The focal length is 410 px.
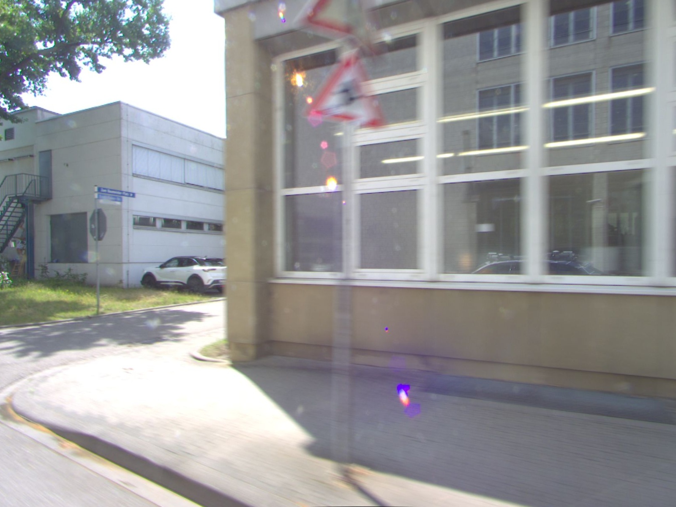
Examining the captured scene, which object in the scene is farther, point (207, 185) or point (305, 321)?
point (207, 185)

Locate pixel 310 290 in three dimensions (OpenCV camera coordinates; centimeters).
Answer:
(-37, 49, 572)

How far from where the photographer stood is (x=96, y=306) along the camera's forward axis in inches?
484

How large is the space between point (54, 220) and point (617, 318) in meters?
24.3

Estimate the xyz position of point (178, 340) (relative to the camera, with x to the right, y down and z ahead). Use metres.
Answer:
(-2.96, 1.56, 7.89)

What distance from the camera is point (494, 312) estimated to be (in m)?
4.58

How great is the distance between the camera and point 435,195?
16.5 feet

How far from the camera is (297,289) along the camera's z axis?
5826mm

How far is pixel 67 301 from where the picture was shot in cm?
1287

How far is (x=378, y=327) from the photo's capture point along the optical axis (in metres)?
5.22

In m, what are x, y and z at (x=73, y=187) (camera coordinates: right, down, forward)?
(-12.42, -2.98, 20.31)

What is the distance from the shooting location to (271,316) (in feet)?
19.6

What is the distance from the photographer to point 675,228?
12.9 ft

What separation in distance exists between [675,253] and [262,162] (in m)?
4.95

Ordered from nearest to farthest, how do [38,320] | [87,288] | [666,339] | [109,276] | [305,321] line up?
[666,339] → [305,321] → [38,320] → [87,288] → [109,276]

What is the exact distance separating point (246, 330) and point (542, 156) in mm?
4283

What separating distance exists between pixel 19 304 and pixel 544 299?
14.0 m

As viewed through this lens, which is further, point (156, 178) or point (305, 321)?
point (156, 178)

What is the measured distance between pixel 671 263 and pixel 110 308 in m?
13.0

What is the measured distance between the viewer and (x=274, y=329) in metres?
5.99

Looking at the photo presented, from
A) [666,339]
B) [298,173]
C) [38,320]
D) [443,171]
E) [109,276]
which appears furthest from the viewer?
[109,276]

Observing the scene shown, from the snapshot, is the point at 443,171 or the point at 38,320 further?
the point at 38,320

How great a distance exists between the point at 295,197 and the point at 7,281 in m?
15.8
